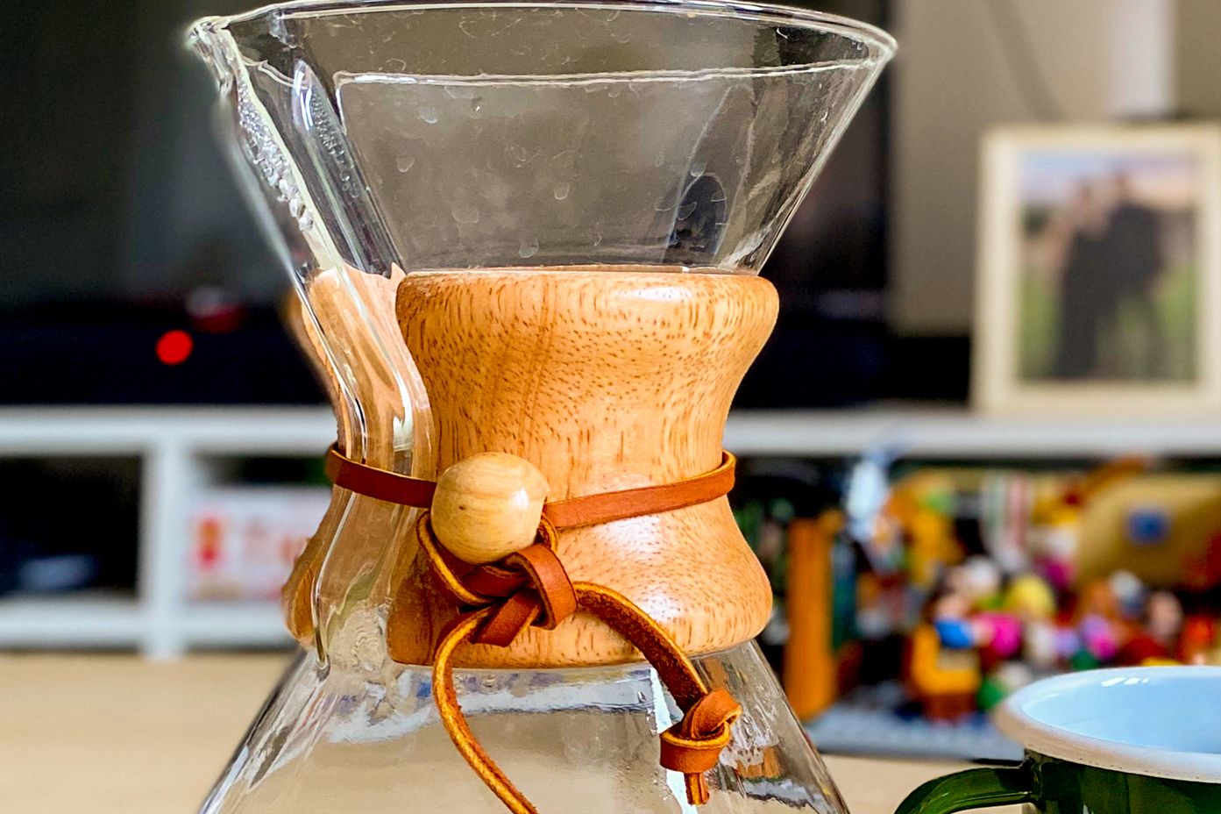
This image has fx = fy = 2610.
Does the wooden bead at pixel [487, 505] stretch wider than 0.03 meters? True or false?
False.
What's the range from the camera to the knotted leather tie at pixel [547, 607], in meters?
Around 0.425 meters.
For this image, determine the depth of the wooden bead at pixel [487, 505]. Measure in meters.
Around 0.419 meters.
